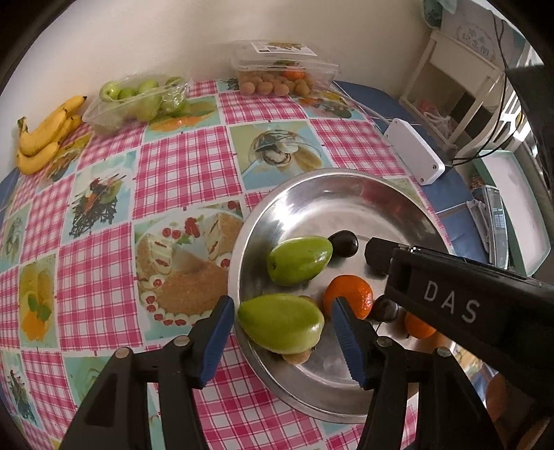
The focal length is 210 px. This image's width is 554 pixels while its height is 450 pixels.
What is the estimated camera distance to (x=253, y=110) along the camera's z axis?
0.27 meters

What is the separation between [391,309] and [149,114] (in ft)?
1.29

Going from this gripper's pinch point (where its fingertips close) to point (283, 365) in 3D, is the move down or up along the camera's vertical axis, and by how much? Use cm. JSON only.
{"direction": "down", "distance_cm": 5.5}

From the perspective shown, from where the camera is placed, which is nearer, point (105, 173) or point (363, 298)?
point (363, 298)

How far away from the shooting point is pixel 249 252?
0.519 ft

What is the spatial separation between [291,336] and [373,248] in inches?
2.97

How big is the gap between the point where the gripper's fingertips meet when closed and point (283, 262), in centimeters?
3.2

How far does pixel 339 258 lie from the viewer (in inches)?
7.71

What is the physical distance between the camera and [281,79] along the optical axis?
11.26 inches

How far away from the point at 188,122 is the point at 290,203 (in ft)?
0.67

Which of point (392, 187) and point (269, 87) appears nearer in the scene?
point (392, 187)

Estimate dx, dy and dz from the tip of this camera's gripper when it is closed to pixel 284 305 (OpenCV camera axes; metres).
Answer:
(0.002, 0.002, -0.009)

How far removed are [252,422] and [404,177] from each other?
0.35m

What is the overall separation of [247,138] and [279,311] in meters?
0.22

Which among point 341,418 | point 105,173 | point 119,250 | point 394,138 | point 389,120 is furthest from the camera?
point 389,120

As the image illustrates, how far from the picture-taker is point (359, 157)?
0.871ft

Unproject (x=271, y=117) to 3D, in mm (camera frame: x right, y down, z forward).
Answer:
(-13, -183, 270)

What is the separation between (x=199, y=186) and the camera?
0.21m

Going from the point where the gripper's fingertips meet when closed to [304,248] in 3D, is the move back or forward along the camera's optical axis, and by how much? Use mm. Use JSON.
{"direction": "forward", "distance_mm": 29}

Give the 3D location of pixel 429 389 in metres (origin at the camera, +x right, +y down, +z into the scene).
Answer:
(0.052, 0.051, 0.047)

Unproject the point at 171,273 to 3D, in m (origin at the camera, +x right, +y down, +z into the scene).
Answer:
(-0.095, 0.027, 0.168)

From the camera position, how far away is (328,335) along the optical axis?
0.17m

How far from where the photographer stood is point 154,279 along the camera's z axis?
163 mm

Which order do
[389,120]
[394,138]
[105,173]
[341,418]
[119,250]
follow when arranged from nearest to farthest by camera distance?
[341,418]
[119,250]
[105,173]
[394,138]
[389,120]

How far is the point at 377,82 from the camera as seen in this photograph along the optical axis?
407mm

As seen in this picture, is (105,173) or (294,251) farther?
(105,173)

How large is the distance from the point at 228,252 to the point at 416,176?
293 millimetres
